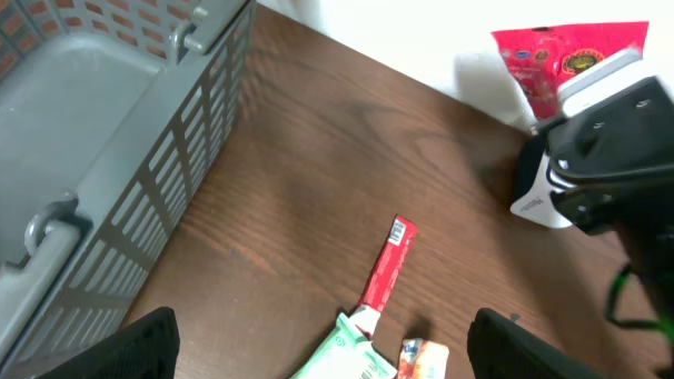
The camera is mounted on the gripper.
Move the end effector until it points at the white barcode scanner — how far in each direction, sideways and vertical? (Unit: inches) 6.5in to the right and 2.0in up
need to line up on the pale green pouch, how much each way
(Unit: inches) 1.1in to the right and 9.7in down
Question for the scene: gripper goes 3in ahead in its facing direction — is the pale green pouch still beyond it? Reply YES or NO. YES
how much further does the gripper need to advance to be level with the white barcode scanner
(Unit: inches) 5.3in
